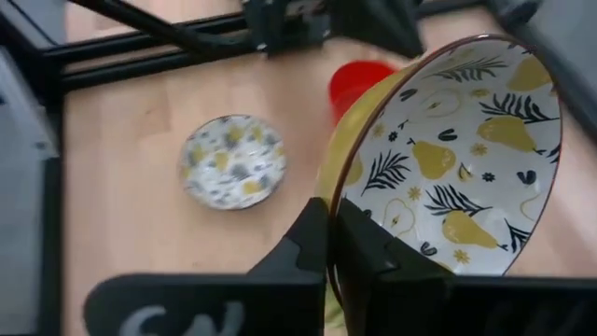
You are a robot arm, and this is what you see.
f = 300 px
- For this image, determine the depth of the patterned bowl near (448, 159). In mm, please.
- 165 mm.
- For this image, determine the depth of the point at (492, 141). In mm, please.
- 161 mm.
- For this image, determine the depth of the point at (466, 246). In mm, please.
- 164 mm.
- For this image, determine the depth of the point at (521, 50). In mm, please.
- 127 mm.
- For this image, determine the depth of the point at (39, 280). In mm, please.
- 349 mm.
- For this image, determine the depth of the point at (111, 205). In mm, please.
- 390 mm.
